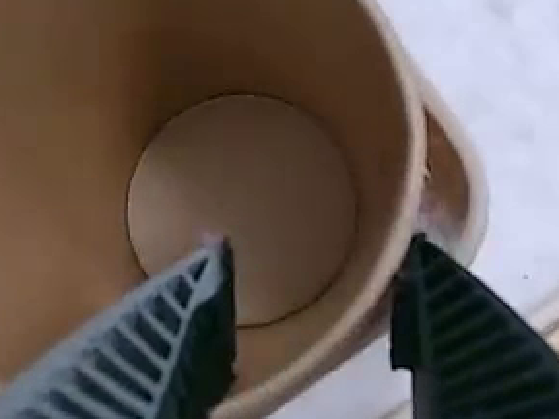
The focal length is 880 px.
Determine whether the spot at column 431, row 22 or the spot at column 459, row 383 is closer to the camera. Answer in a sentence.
The nearer to the camera, of the spot at column 431, row 22 and the spot at column 459, row 383, is the spot at column 459, row 383.
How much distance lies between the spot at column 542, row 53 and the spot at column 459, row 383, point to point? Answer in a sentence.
The distance of the spot at column 542, row 53 from the spot at column 459, row 383 is about 18 centimeters.
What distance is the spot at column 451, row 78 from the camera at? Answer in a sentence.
The distance between the lens and the spot at column 451, row 78 is 27 centimeters.
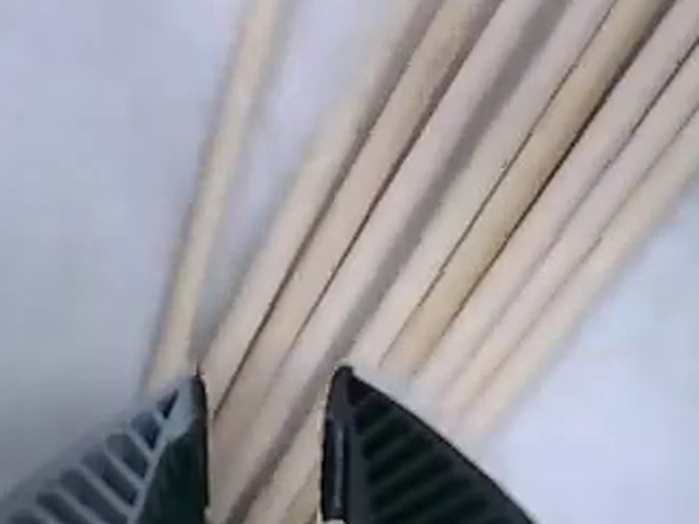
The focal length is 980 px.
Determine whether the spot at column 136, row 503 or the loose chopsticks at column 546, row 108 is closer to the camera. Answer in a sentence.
The nearer to the camera, of the spot at column 136, row 503 and the loose chopsticks at column 546, row 108, is the spot at column 136, row 503.
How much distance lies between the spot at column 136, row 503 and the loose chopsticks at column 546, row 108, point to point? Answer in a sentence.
The distance of the spot at column 136, row 503 from the loose chopsticks at column 546, row 108 is about 9 centimeters.
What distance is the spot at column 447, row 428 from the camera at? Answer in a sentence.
The distance between the lens and the spot at column 447, row 428 is 17 centimeters.
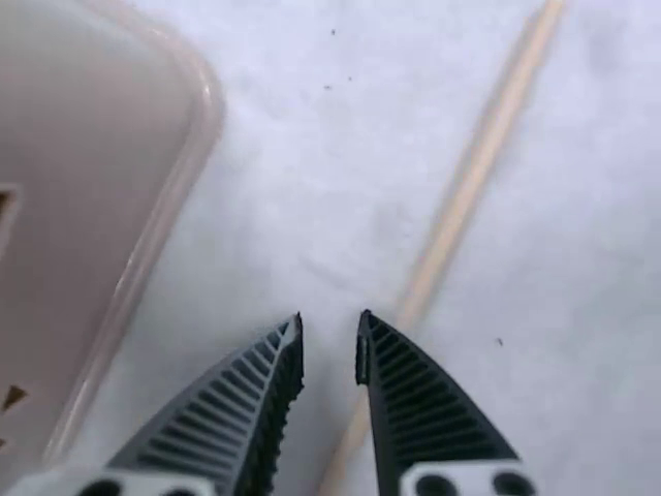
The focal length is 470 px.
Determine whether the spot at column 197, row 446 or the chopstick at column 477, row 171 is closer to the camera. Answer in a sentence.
The nearer to the camera, of the spot at column 197, row 446 and the chopstick at column 477, row 171, is the spot at column 197, row 446.
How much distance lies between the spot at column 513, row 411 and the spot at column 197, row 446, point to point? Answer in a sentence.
The distance of the spot at column 513, row 411 from the spot at column 197, row 446 is about 9 centimeters.
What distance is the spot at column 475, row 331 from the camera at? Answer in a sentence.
The distance between the lens and the spot at column 475, row 331 is 13 centimeters.
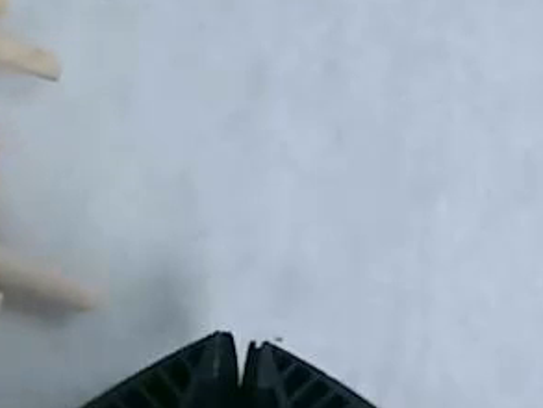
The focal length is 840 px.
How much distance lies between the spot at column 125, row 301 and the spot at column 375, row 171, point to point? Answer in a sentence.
The distance of the spot at column 125, row 301 from the spot at column 375, row 171 is about 5 centimeters.
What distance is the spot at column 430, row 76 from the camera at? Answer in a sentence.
The distance between the lens and the spot at column 430, row 76 is 16 centimeters.
